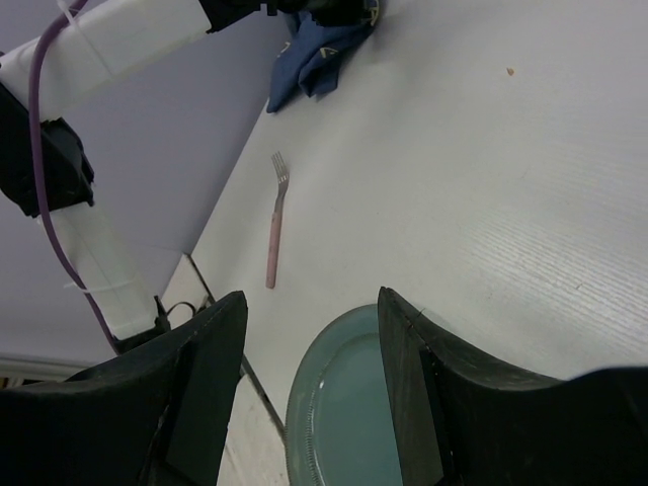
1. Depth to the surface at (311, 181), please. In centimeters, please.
About 56.2 cm from the camera.
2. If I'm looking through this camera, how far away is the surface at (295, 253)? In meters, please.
The surface at (295, 253) sits about 0.539 m away.
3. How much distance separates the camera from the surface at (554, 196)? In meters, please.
About 0.292 m.
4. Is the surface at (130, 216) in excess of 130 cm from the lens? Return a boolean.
False
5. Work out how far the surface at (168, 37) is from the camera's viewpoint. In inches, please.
The surface at (168, 37) sits about 14.0 in away.
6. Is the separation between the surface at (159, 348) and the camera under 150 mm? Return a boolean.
True
